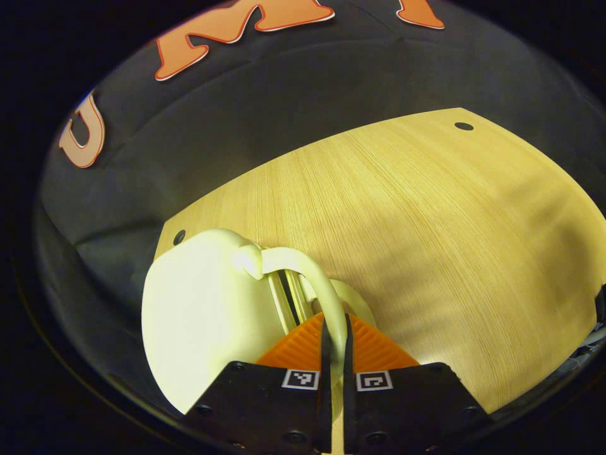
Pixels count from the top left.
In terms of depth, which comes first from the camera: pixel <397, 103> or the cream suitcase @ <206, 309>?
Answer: Pretty sure it's the cream suitcase @ <206, 309>.
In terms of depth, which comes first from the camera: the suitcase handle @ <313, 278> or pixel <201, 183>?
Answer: Pretty sure it's the suitcase handle @ <313, 278>.
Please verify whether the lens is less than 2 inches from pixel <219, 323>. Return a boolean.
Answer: False
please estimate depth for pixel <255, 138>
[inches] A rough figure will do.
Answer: Depth: 18 inches.
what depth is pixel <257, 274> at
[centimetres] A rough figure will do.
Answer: Looks like 15 centimetres.
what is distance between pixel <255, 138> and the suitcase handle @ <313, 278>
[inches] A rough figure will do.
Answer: Approximately 18 inches.
